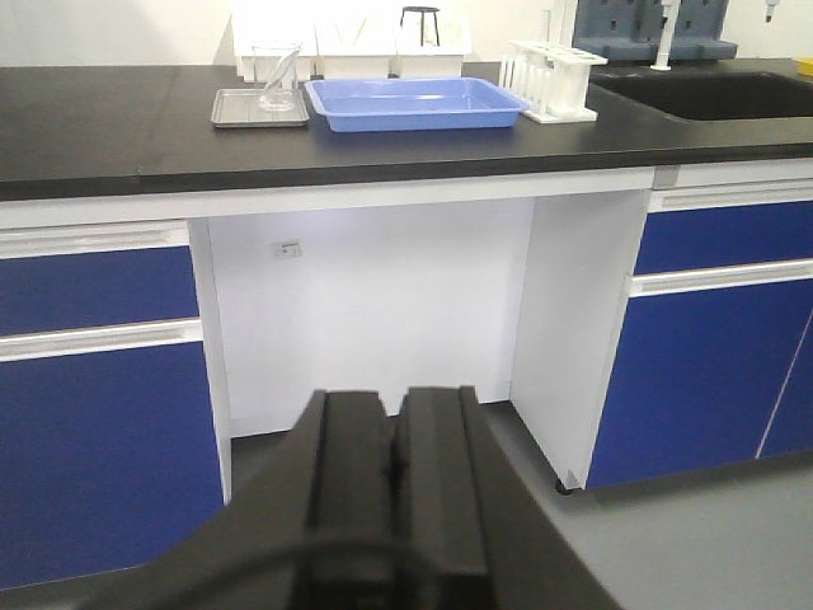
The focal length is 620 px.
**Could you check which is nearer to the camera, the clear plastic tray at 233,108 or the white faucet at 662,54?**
the clear plastic tray

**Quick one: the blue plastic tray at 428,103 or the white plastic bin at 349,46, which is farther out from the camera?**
the white plastic bin

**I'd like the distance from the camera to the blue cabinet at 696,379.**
approx. 1137 millimetres

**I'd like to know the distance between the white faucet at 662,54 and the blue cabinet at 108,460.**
approx. 1405 millimetres

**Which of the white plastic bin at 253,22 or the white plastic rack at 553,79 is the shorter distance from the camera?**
the white plastic rack

